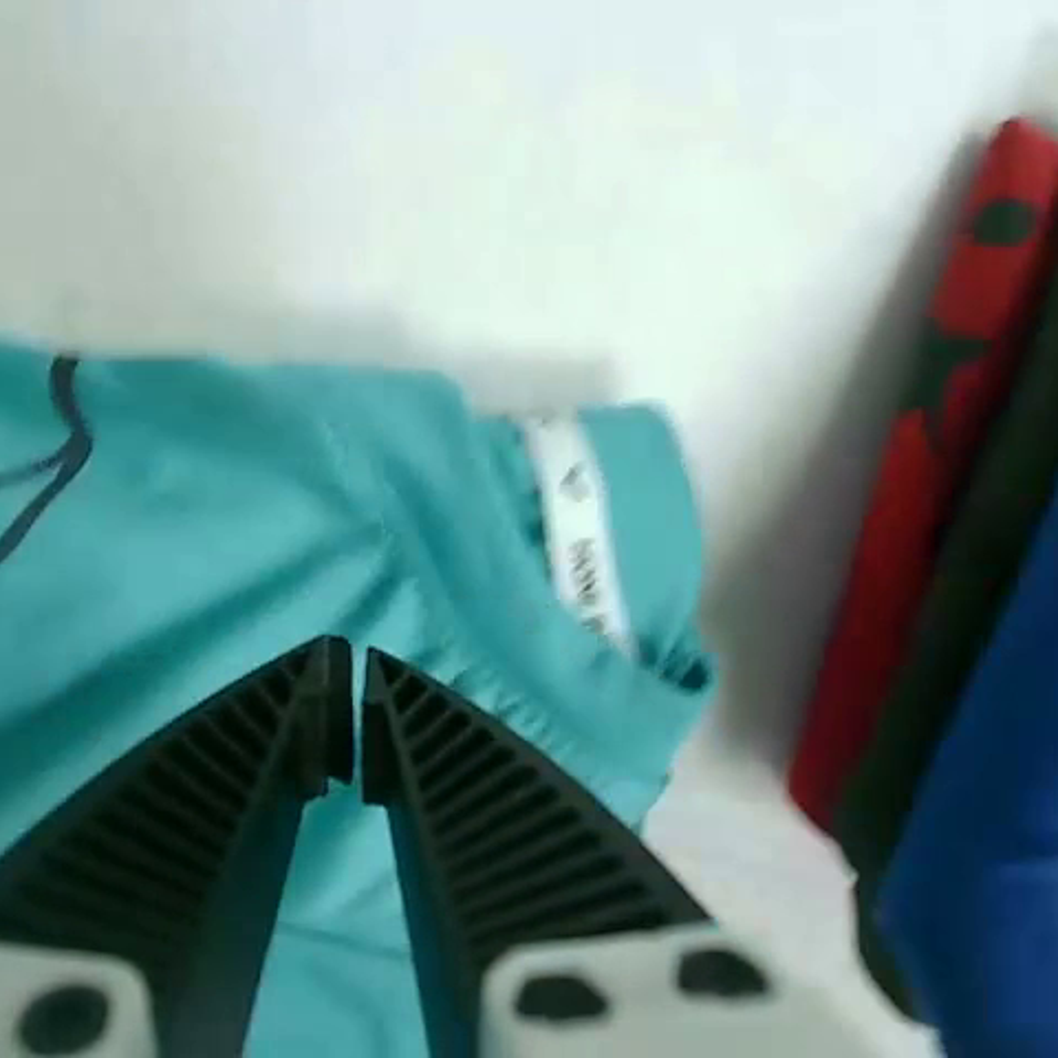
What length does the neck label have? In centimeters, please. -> 4.0 cm.
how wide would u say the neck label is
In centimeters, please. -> 1.2 cm.
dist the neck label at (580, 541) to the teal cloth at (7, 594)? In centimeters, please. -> 10.4 cm.
